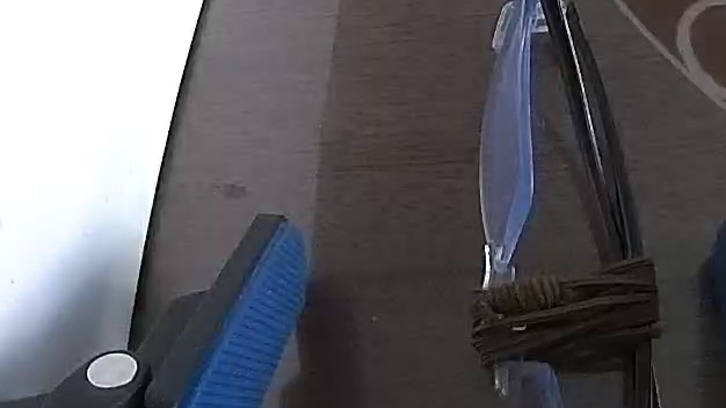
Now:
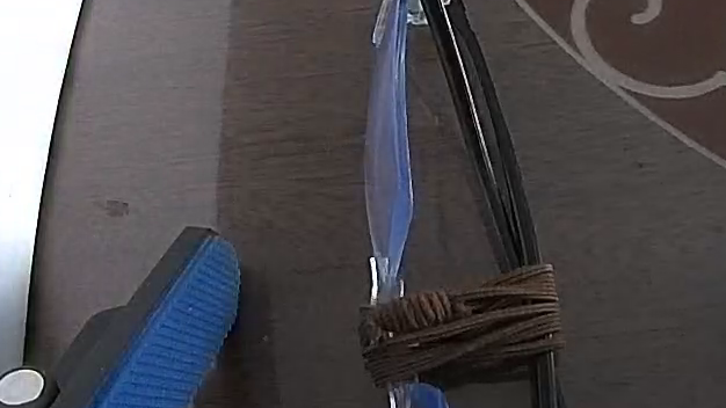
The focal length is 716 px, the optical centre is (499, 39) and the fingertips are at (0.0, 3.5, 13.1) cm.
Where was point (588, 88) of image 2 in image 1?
[692, 99]
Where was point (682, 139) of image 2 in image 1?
out of view
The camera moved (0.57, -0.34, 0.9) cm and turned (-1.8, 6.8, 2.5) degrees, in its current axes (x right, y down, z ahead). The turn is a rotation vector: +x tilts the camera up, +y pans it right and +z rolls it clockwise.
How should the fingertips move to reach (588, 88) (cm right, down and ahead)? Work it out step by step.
Same point in image 1: (692, 99)
Lens distortion: small
Without the rotation = (692, 99) rotated by (1.8, -6.8, -2.5) degrees = (605, 69)
Shift in y = 69 - 88 = -19 px
Pixels from centre = 69 - 39 = 30 px
Depth = (focal length · move down - pixels from centre · move ahead) / shift = (716 · (-0.34) - 30 · 0.9) / (-19) = (-243.44 - 27) / (-19) = -270.44 / (-19) = 14.2 cm
Right of the camera = (x - centre x) · depth / focal length = (588 - 499) · 14.2 / 716 = 1.8 cm
Down from the camera = (y - centre y) · depth / focal length = (88 - 39) · 14.2 / 716 = 1.0 cm
Offset = (right, down, depth) - fingertips = (1.8, 1.0, 14.2) - (0.0, 3.5, 13.1) = (1.8, -2.5, 1.1) cm
Between the fingers? no
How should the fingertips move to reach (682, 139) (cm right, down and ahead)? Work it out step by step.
Same point in image 1: out of view, so can't triangulate
Depth ≈ 13.7 cm
Right of the camera = (x - centre x) · depth / focal length = (682 - 499) · 13.7 / 716 = 3.5 cm
Down from the camera = (y - centre y) · depth / focal length = (139 - 39) · 13.7 / 716 = 1.9 cm
Offset = (right, down, depth) - fingertips = (3.5, 1.9, 13.7) - (0.0, 3.5, 13.1) = (3.5, -1.6, 0.6) cm
Between the fingers? maybe
